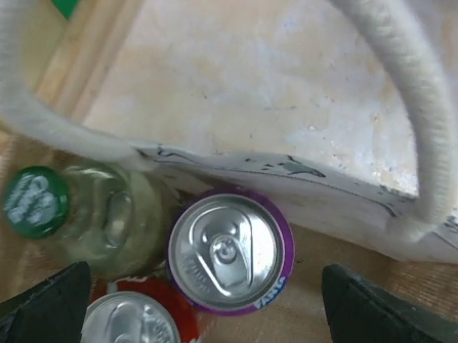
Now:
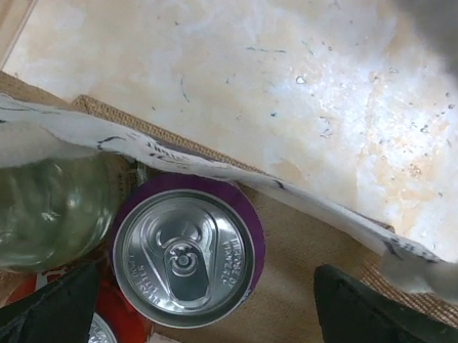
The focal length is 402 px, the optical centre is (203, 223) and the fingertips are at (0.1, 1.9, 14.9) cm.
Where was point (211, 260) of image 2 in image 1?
[247, 250]
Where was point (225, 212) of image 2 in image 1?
[257, 211]
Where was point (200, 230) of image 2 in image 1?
[238, 227]
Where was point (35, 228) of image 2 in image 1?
[106, 231]
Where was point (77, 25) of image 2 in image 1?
[128, 108]
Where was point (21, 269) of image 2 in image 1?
[93, 271]
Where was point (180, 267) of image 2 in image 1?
[222, 258]
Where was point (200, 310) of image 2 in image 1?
[241, 296]
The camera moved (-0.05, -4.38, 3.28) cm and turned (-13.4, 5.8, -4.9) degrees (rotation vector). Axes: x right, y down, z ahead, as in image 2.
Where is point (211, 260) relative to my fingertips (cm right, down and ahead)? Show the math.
In image 1: (247, 250)
Lens distortion: small
With the camera's turn undone = (247, 250) rotated by (13.4, -5.8, 4.9) degrees = (208, 157)
Parallax in y = 157 − 260 = -103 px
Pixels from centre = 157 − 223 = -66 px
Depth = (focal length × move down − pixels from centre × move ahead) / parallax = (402 × (-4.38) − (-66) × 3.28) / (-103) = (-1760.76 − (-216.48)) / (-103) = -1544.28 / (-103) = 15.0 cm
Right of the camera = (x − centre x) × depth / focal length = (211 − 203) × 15.0 / 402 = 0.3 cm
Down from the camera = (y − centre y) × depth / focal length = (260 − 223) × 15.0 / 402 = 1.4 cm
Offset = (right, down, depth) − fingertips = (0.3, 1.4, 15.0) − (0.1, 1.9, 14.9) = (0.2, -0.5, 0.1) cm
If I closed now, would that point be between the fingertips? yes
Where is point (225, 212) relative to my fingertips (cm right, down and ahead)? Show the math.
In image 1: (257, 211)
Lens distortion: small
With the camera's turn undone = (257, 211) rotated by (13.4, -5.8, 4.9) degrees = (222, 118)
Parallax in y = 118 − 212 = -94 px
Pixels from centre = 118 − 223 = -105 px
Depth = (focal length × move down − pixels from centre × move ahead) / parallax = (402 × (-4.38) − (-105) × 3.28) / (-94) = (-1760.76 − (-344.4)) / (-94) = -1416.36 / (-94) = 15.1 cm
Right of the camera = (x − centre x) × depth / focal length = (225 − 203) × 15.1 / 402 = 0.8 cm
Down from the camera = (y − centre y) × depth / focal length = (212 − 223) × 15.1 / 402 = -0.4 cm
Offset = (right, down, depth) − fingertips = (0.8, -0.4, 15.1) − (0.1, 1.9, 14.9) = (0.7, -2.3, 0.2) cm
If I closed now, would that point be between the fingertips? no
